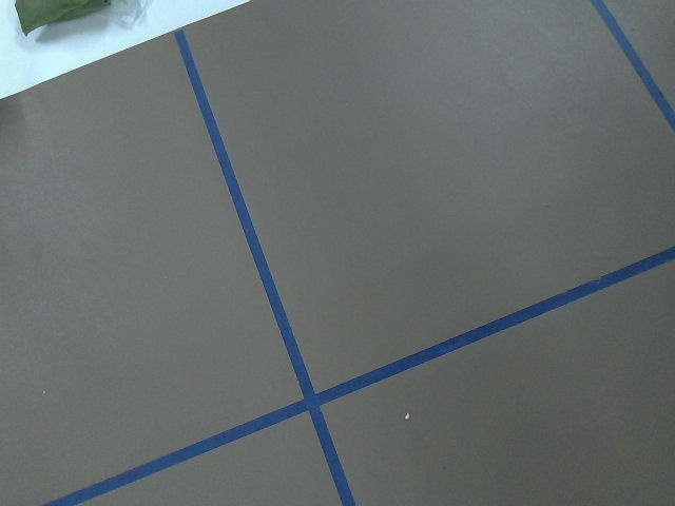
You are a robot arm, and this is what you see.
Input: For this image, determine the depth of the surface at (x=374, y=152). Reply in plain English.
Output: It's about 18.1 inches away.
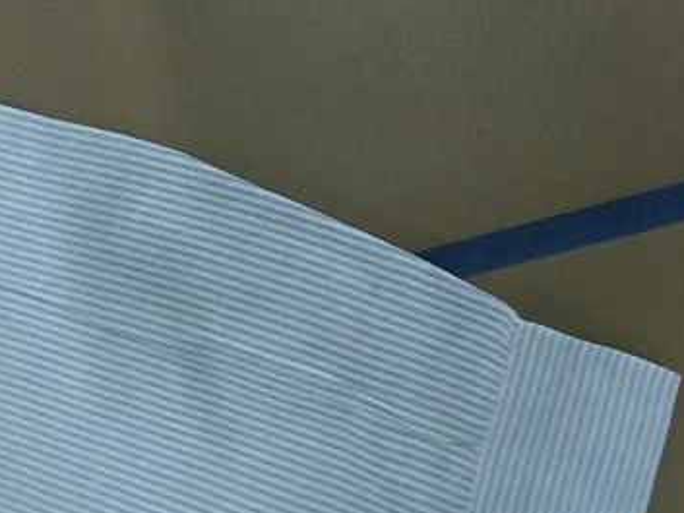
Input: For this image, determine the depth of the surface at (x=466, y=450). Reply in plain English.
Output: It's about 9.1 inches away.
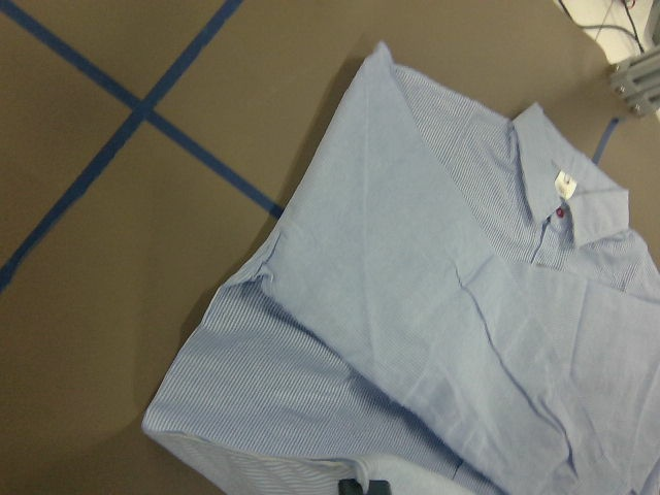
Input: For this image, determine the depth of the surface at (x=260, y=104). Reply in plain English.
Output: It's about 15.2 inches away.
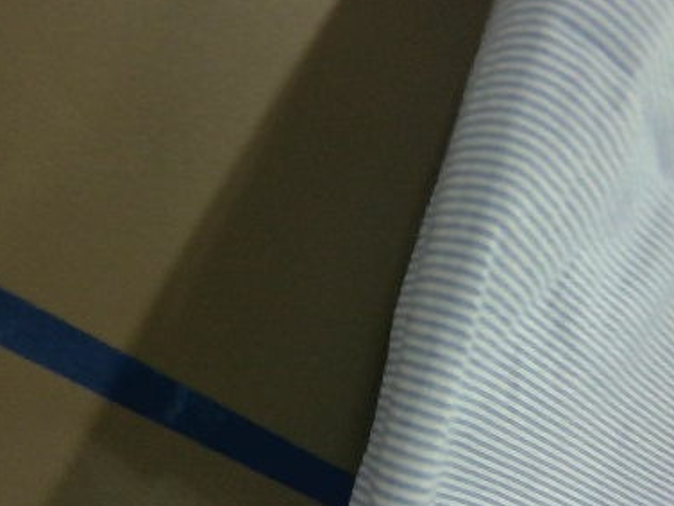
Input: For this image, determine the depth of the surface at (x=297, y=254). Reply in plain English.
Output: It's about 7.1 inches away.
